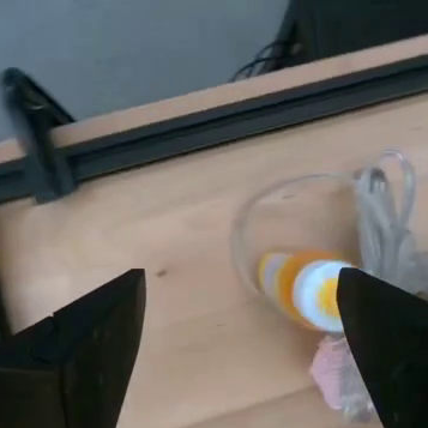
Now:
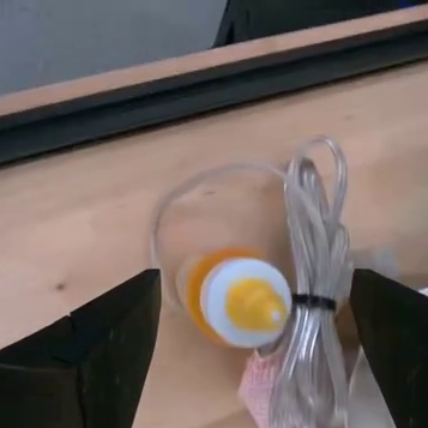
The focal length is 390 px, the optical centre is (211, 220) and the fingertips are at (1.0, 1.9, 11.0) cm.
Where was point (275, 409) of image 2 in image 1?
[343, 385]
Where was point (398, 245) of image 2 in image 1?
out of view
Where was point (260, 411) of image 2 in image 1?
[330, 386]
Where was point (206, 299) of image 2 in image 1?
[292, 288]
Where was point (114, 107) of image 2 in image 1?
[208, 123]
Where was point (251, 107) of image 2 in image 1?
[327, 120]
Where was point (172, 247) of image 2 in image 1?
[255, 243]
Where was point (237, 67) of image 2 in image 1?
[316, 88]
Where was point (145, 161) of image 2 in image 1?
[233, 168]
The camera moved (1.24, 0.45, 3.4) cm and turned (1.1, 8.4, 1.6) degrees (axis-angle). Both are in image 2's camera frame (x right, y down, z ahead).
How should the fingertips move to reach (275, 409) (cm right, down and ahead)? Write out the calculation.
Match in image 1: (343, 385)
Lens distortion: small
Without the rotation = (343, 385) rotated by (-1.1, -8.4, -1.6) degrees = (287, 385)
Shift in y = 385 − 409 = -24 px
Pixels from centre = 385 − 220 = 165 px
Depth = (focal length × move down − pixels from centre × move ahead) / shift = (390 × 0.45 − 165 × 3.4) / (-24) = (175.5 − 561) / (-24) = -385.5 / (-24) = 16.1 cm
Right of the camera = (x − centre x) × depth / focal length = (275 − 211) × 16.1 / 390 = 2.6 cm
Down from the camera = (y − centre y) × depth / focal length = (409 − 220) × 16.1 / 390 = 7.8 cm
Offset = (right, down, depth) − fingertips = (2.6, 7.8, 16.1) − (1.0, 1.9, 11.0) = (1.6, 5.9, 5.1) cm
If I closed now, would that point be between the fingertips? no
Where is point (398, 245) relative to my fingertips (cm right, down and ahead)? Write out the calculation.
Match in image 1: out of view, so can't triangulate
Depth ≈ 22.6 cm
Right of the camera ≈ 11.0 cm
Down from the camera ≈ 1.5 cm
Offset = (right, down, depth) − fingertips = (11.0, 1.5, 22.6) − (1.0, 1.9, 11.0) = (10.0, -0.4, 11.6) cm
If I closed now, would that point be between the fingertips? no
